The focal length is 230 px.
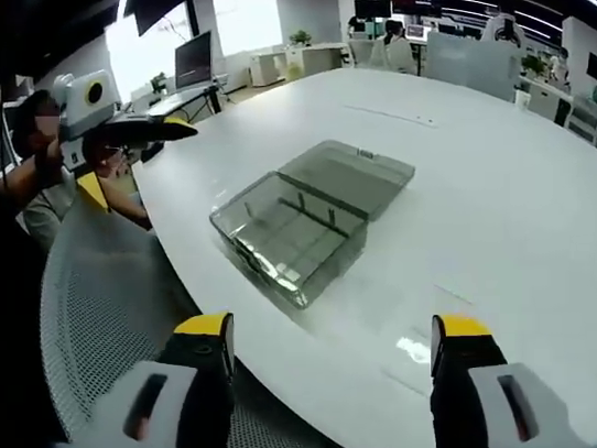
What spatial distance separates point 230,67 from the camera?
149.68 inches

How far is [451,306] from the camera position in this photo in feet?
0.619

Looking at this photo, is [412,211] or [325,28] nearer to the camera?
[412,211]

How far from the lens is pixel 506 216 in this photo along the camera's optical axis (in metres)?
0.239

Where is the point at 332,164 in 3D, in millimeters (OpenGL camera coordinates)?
(52, 93, -352)

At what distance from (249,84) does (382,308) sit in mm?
5155

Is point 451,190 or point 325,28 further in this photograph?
point 325,28

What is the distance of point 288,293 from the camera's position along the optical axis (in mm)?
202

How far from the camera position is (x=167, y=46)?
270.1 cm

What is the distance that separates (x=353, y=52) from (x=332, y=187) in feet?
7.781

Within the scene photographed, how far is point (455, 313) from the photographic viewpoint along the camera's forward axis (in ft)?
0.597

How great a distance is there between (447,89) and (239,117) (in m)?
0.816

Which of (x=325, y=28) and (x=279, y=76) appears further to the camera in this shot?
(x=325, y=28)

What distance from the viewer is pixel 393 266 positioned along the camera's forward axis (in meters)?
0.238

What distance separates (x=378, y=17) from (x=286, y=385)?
448.3 centimetres

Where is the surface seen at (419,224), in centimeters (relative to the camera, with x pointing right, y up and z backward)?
(15.4, -0.1, -27.1)

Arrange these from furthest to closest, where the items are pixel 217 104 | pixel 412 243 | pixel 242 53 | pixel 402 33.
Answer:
pixel 242 53, pixel 402 33, pixel 217 104, pixel 412 243

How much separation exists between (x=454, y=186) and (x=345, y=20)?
6.352 metres

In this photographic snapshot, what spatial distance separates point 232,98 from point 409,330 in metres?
4.559

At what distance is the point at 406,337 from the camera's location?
0.182m

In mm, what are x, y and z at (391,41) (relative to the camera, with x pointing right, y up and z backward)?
(850, 1784, -1604)

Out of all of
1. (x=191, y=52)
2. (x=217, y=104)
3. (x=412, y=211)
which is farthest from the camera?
(x=217, y=104)

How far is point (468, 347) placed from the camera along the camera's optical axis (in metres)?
0.061
